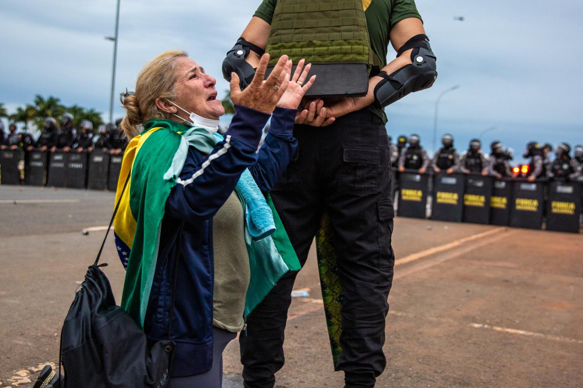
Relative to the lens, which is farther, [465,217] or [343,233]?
[465,217]

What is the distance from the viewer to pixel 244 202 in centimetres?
197

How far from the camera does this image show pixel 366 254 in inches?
100

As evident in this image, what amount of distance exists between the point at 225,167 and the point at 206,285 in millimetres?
370

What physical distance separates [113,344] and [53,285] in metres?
3.52

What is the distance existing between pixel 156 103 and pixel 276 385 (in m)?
1.74

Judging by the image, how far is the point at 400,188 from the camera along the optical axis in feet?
52.8

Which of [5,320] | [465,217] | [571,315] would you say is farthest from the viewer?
[465,217]

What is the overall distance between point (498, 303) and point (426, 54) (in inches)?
132

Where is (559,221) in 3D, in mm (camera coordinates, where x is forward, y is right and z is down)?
(13922, 6489, 667)

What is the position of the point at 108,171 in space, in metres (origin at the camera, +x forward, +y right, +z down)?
(20.36, -6.20, -0.79)

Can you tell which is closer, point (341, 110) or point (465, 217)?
point (341, 110)

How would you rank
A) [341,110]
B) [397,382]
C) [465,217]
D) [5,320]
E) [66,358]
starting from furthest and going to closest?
[465,217]
[5,320]
[397,382]
[341,110]
[66,358]

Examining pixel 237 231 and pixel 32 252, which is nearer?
pixel 237 231

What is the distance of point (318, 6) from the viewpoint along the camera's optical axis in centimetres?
249

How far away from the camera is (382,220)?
2564mm

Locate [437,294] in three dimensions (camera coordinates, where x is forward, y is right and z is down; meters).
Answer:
(5.38, 1.34, 0.92)

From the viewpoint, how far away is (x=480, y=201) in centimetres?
1494

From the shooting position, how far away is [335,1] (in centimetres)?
247

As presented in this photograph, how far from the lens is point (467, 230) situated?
12.7m

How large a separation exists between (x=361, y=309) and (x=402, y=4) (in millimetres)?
1386

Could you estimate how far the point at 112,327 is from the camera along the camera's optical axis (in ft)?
5.55

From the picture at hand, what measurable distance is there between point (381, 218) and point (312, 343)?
60.0 inches
